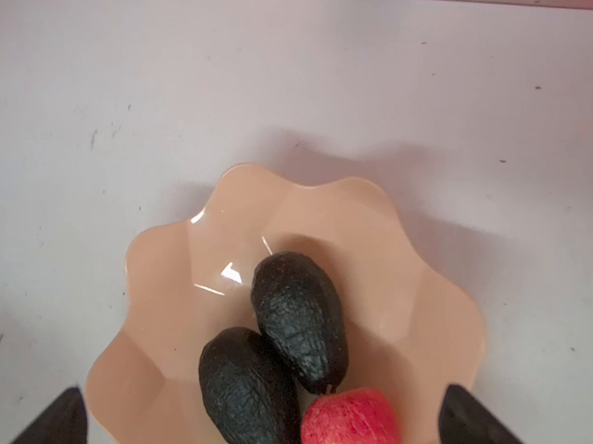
Prompt: Based on the wrist camera, what up or down move of the end effector aligns it with the red apple seen at (351, 441)?
Response: 14.7 cm down

Prompt: Where does the dark avocado seen at (294, 293) sit, left or right, with respect to the gripper?
Response: right

Prompt: Estimate the distance between the fingertips and the fruit bowl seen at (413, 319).
Response: 21.5 cm

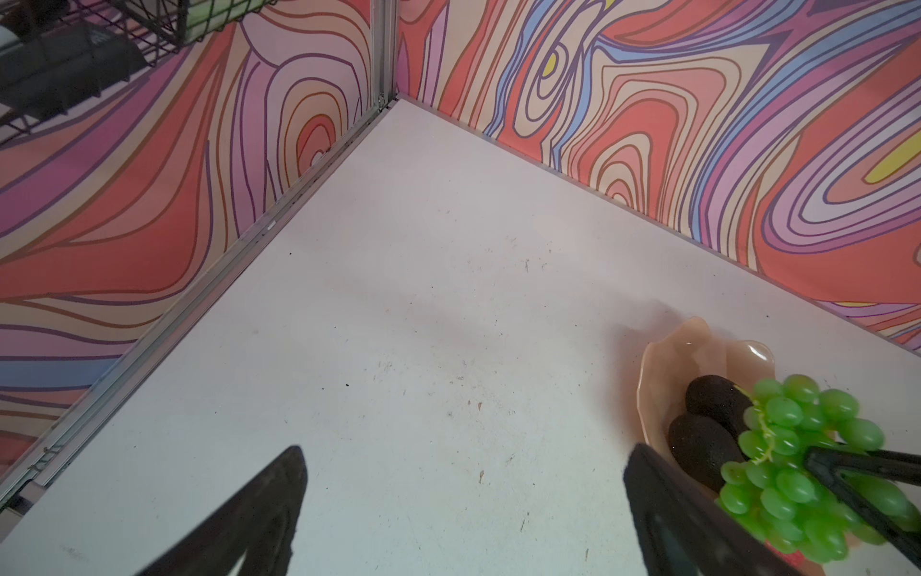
Prompt: Where does the dark avocado seen at (714, 401) sit, left or right, with respect to the gripper?
Response: right

